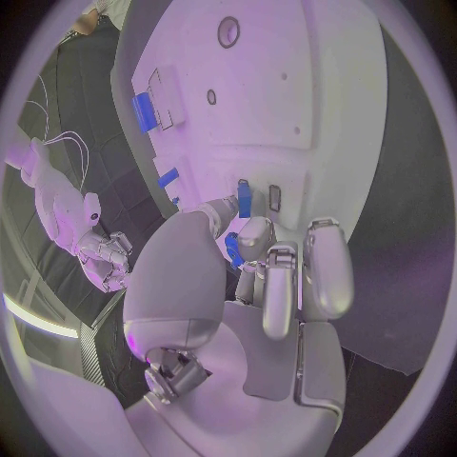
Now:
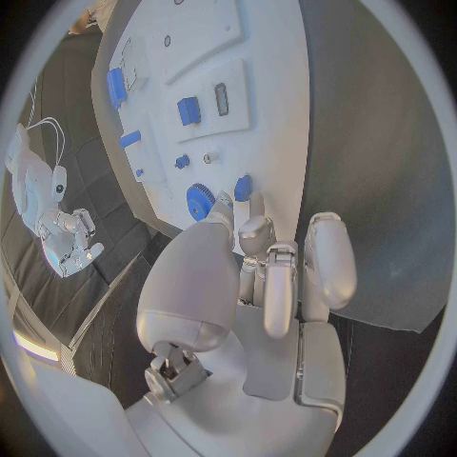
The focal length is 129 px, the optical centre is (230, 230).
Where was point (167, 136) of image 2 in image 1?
[208, 185]
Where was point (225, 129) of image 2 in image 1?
[274, 218]
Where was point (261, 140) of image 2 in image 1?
[304, 236]
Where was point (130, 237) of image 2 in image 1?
[155, 228]
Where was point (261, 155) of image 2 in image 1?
[301, 244]
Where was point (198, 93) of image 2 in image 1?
[250, 175]
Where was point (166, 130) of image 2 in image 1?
[208, 181]
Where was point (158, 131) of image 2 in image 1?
[198, 176]
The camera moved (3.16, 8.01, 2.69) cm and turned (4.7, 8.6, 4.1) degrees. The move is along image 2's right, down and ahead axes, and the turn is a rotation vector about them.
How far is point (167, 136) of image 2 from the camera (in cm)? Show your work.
Match in image 1: (208, 185)
Lens distortion: too large to triangulate
Depth ≈ 16.6 cm
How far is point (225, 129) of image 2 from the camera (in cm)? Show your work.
Match in image 1: (274, 218)
Lens distortion: too large to triangulate
Depth ≈ 11.5 cm
